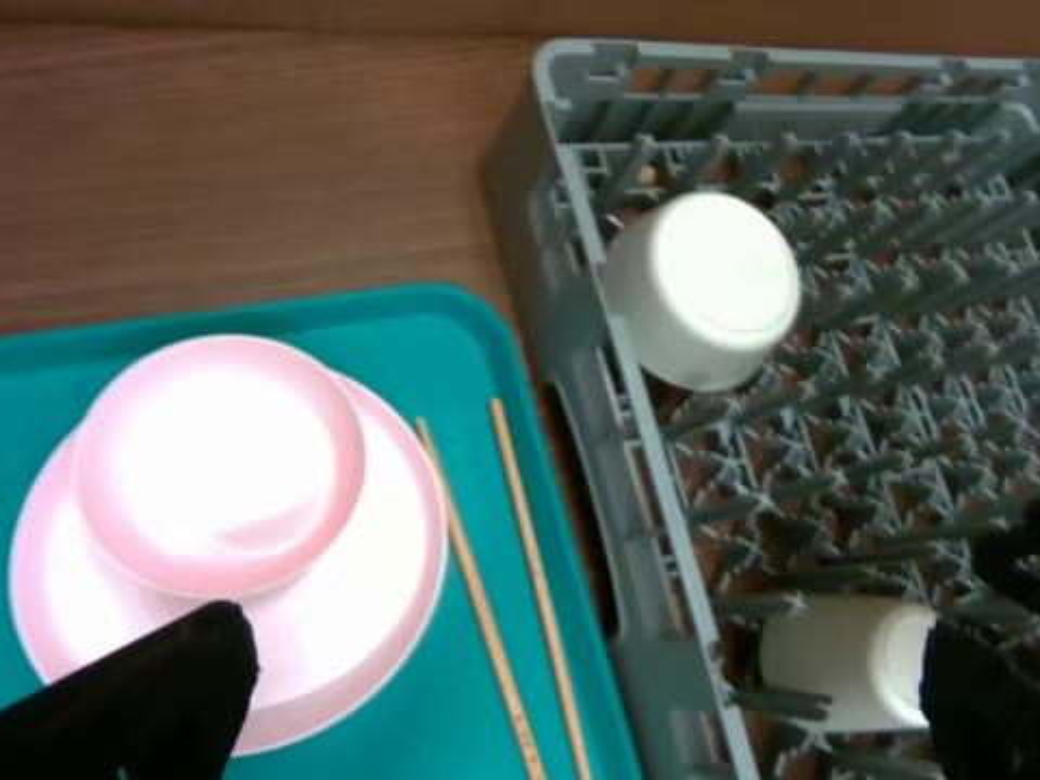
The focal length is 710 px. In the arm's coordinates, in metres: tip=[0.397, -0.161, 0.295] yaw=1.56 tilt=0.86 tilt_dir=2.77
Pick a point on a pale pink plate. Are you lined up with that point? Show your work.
Pale pink plate: at (341, 620)
Where the gripper would land if it went straight down: (367, 632)
Offset right in the picture ≈ -0.013 m
Offset up in the picture ≈ 0.006 m
Picture right, in the arm's axes = (cos(yaw), sin(yaw)) = (cos(1.56), sin(1.56)) = (0.011, 1.000)
Picture up, in the arm's axes = (-sin(yaw), cos(yaw)) = (-1.000, 0.011)
Move = offset right × picture right + offset up × picture up = -0.013 × (0.011, 1.000) + 0.006 × (-1.000, 0.011) = (-0.006, -0.013) m
New position = tip + move = (0.397, -0.161) + (-0.006, -0.013) = (0.391, -0.174) m
Distance to move = √((-0.006)² + (-0.013)²) = 0.014 m
Lined up (within 0.02 m)? 0.014 < 0.02, so yes
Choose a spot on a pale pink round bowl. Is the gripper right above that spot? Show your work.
Pale pink round bowl: at (172, 484)
Where the gripper would land if it went straight down: (367, 632)
Offset right in the picture ≈ -0.100 m
Offset up in the picture ≈ 0.067 m
Picture right, in the arm's axes = (cos(yaw), sin(yaw)) = (cos(1.56), sin(1.56)) = (0.011, 1.000)
Picture up, in the arm's axes = (-sin(yaw), cos(yaw)) = (-1.000, 0.011)
Move = offset right × picture right + offset up × picture up = -0.100 × (0.011, 1.000) + 0.067 × (-1.000, 0.011) = (-0.068, -0.099) m
New position = tip + move = (0.397, -0.161) + (-0.068, -0.099) = (0.329, -0.260) m
Distance to move = √((-0.068)² + (-0.099)²) = 0.120 m
Lined up (within 0.02 m)? 0.120 ≥ 0.02, so no
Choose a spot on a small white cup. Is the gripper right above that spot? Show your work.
Small white cup: at (703, 280)
Where the gripper would land if it went straight down: (367, 632)
Offset right in the picture ≈ 0.145 m
Offset up in the picture ≈ 0.182 m
Picture right, in the arm's axes = (cos(yaw), sin(yaw)) = (cos(1.56), sin(1.56)) = (0.011, 1.000)
Picture up, in the arm's axes = (-sin(yaw), cos(yaw)) = (-1.000, 0.011)
Move = offset right × picture right + offset up × picture up = 0.145 × (0.011, 1.000) + 0.182 × (-1.000, 0.011) = (-0.180, 0.147) m
New position = tip + move = (0.397, -0.161) + (-0.180, 0.147) = (0.217, -0.014) m
Distance to move = √((-0.180)² + 0.147²) = 0.232 m
Lined up (within 0.02 m)? 0.232 ≥ 0.02, so no
